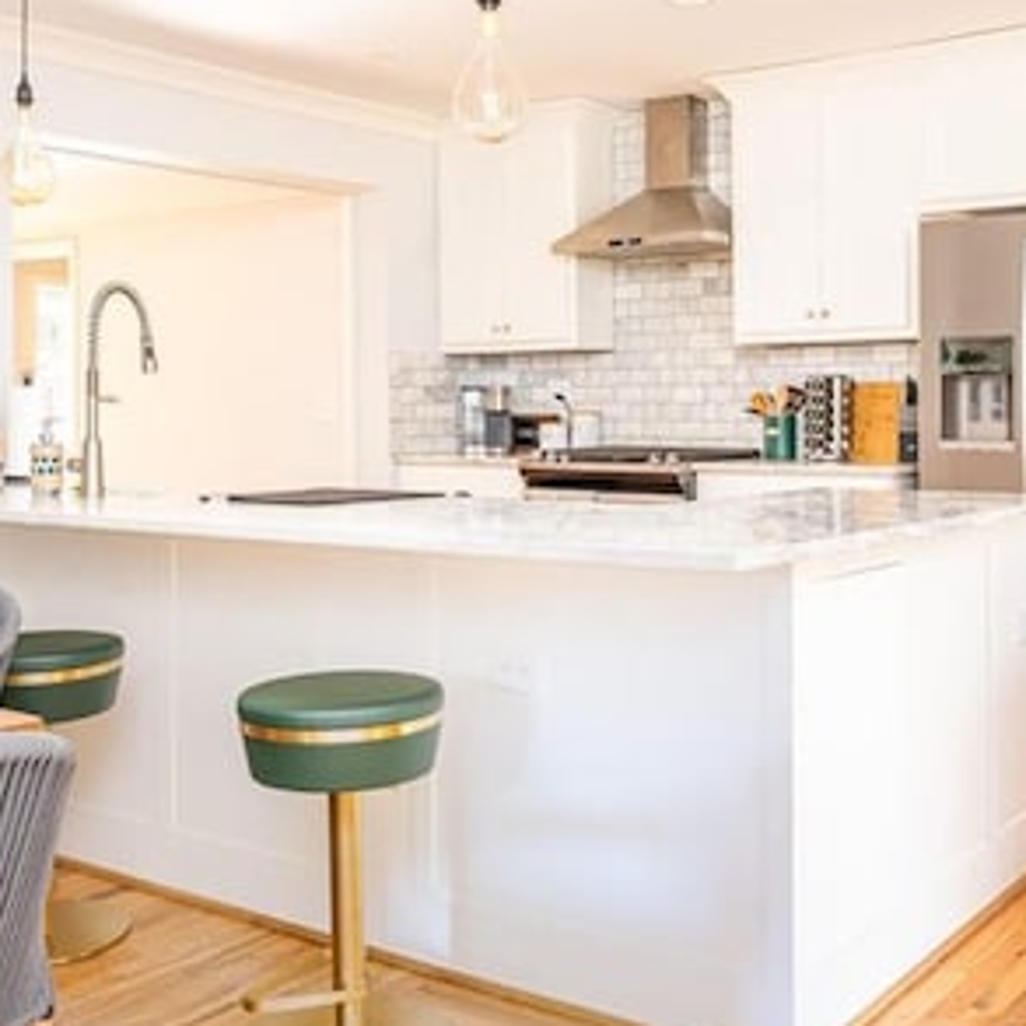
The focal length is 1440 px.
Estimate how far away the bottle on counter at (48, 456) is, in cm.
371.3
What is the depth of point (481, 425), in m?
6.44
